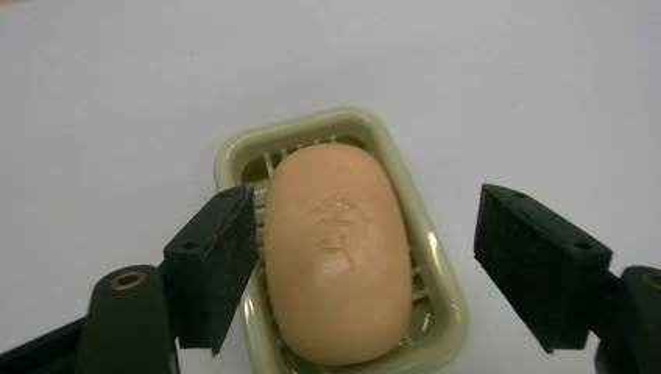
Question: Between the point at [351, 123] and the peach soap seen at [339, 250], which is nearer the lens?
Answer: The peach soap seen at [339, 250].

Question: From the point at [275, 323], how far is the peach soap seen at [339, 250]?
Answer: 0.041 m.

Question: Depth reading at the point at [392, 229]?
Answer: 0.127 m.

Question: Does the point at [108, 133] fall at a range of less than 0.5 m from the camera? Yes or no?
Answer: Yes.

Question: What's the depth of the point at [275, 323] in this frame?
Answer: 0.131 m.

